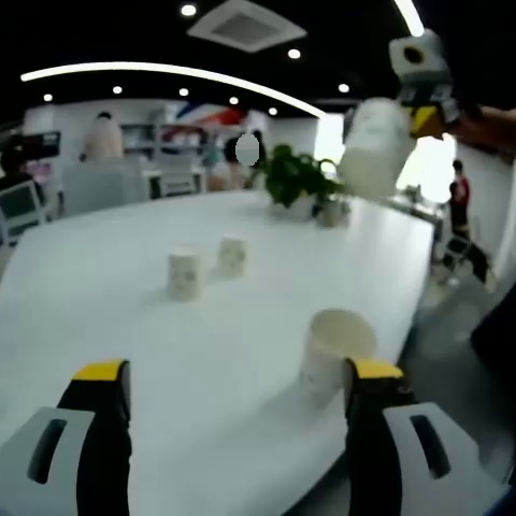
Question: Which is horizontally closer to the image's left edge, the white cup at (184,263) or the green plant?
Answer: The white cup.

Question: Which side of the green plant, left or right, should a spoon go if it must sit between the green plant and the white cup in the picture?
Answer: Left.

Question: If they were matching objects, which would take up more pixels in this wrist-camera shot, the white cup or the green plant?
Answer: The white cup.

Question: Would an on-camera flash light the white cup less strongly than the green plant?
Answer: No.

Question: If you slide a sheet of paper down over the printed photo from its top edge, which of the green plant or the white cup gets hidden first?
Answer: The green plant.

